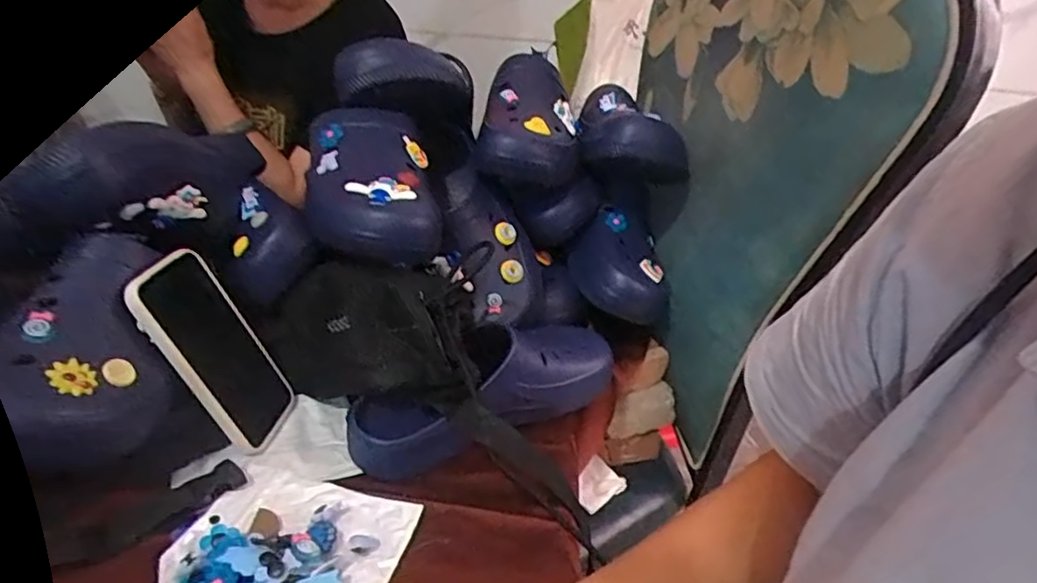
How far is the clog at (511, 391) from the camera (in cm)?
56.6
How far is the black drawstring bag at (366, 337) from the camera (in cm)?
56.2
